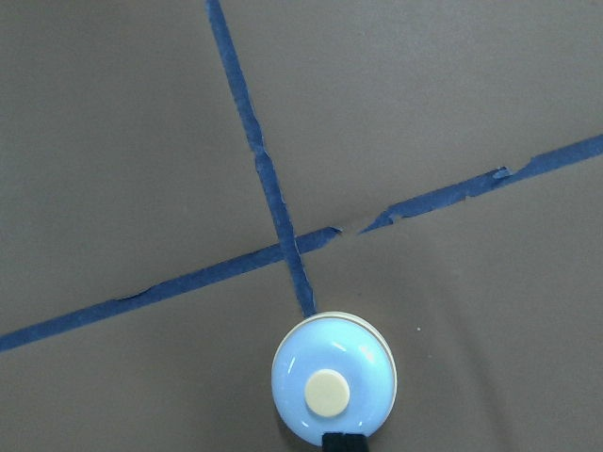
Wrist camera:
[INFO] depth of the surface at 490,353: 9 inches.
[INFO] depth of the surface at 201,124: 11 inches.
[INFO] depth of the surface at 535,395: 9 inches.
